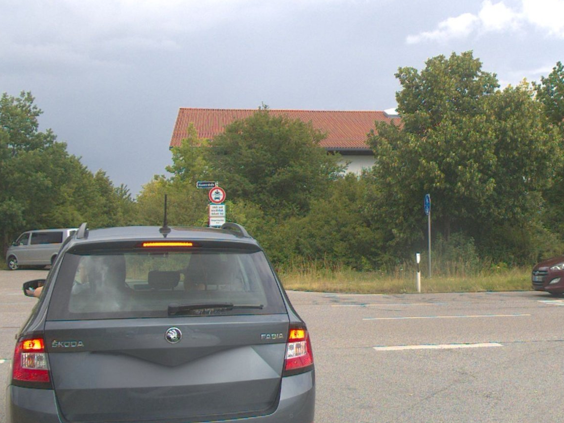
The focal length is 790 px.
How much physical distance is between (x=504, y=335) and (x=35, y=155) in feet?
118

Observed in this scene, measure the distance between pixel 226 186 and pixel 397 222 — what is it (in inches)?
335

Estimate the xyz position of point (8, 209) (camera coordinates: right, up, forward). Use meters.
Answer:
(-13.91, 0.07, 41.91)

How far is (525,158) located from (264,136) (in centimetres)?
1221

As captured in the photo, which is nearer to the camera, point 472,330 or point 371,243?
point 472,330

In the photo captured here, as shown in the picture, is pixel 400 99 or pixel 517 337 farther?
pixel 400 99

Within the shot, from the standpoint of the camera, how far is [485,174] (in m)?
28.6

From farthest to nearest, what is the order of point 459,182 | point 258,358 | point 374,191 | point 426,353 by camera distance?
1. point 374,191
2. point 459,182
3. point 426,353
4. point 258,358

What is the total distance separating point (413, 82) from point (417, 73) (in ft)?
1.33

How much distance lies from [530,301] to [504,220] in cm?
1373

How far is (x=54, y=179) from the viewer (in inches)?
1819

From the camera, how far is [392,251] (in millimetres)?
30891

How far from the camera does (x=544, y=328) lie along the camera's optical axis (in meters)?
11.2

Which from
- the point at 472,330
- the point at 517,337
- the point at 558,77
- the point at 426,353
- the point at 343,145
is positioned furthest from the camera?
the point at 343,145

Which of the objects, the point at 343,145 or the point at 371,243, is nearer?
the point at 371,243

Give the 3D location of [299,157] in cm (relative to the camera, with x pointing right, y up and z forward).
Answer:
(81, 237, 3678)

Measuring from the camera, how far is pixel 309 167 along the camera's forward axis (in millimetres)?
35806

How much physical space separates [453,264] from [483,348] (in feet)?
66.1

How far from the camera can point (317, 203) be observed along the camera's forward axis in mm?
34178

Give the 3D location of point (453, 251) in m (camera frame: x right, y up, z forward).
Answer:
(6.27, -1.39, 28.71)

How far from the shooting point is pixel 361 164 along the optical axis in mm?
46750

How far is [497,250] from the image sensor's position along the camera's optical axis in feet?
109

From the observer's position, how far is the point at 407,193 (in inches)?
1163
